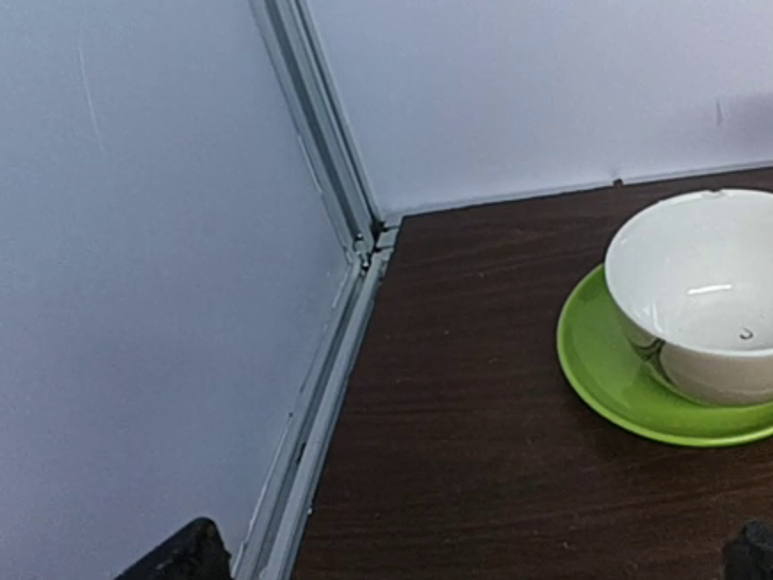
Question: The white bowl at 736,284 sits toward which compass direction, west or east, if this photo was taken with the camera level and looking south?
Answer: West

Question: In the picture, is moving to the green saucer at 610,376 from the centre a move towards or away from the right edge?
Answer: Towards

